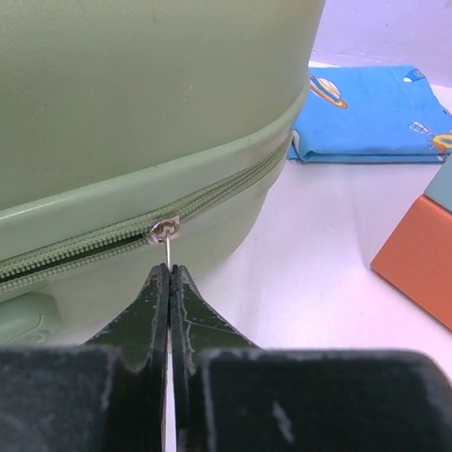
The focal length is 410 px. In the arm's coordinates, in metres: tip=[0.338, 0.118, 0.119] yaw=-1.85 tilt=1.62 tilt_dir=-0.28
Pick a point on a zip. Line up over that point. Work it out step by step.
Zip: at (31, 267)
Spot straight below the gripper: (158, 386)
Offset right in the image ≈ -0.049 m
Offset up in the image ≈ -0.004 m
Image right, in the arm's axes = (cos(yaw), sin(yaw)) = (cos(-1.85), sin(-1.85)) = (-0.276, -0.961)
Image up, in the arm's axes = (-sin(yaw), cos(yaw)) = (0.961, -0.276)
Move = offset right × image right + offset up × image up = -0.049 × (-0.276, -0.961) + (-0.004) × (0.961, -0.276) = (0.010, 0.048) m
Target = tip + move = (0.338, 0.118) + (0.010, 0.048) = (0.348, 0.166) m
Distance to move = √(0.010² + 0.048²) = 0.049 m
Already lined up (within 0.02 m)? 0.049 ≥ 0.02, so no
